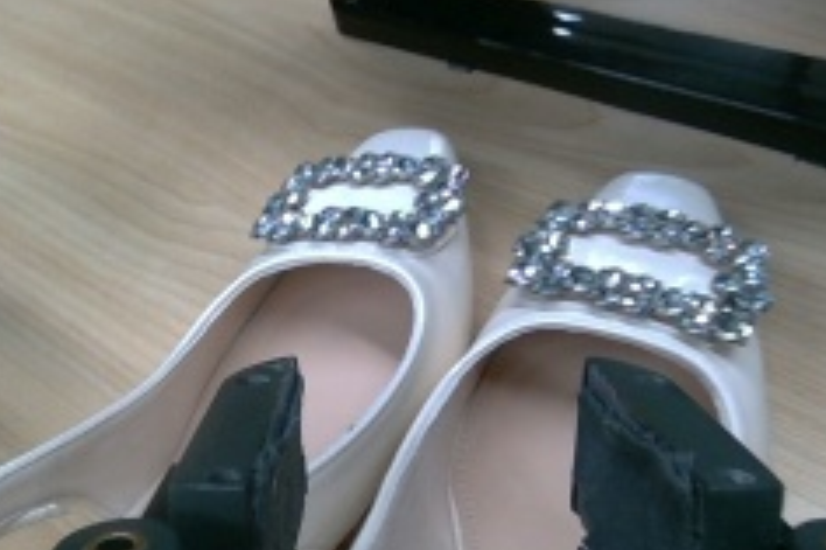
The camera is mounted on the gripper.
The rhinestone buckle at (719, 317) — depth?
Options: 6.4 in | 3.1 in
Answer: 6.4 in
